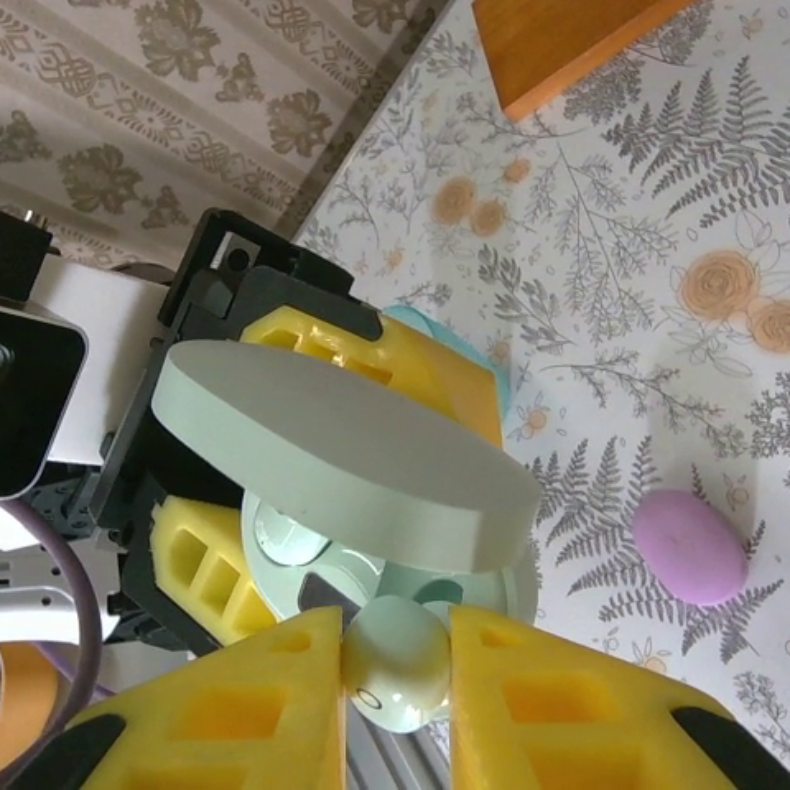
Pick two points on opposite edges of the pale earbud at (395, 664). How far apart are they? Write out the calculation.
Actual size ≈ 1.9 cm
Edge pixels: (395, 596), (395, 731)
Size in the image = 731 − 596 = 135 px
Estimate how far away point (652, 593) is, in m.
0.343
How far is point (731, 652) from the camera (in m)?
0.313
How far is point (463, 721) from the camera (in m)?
0.065
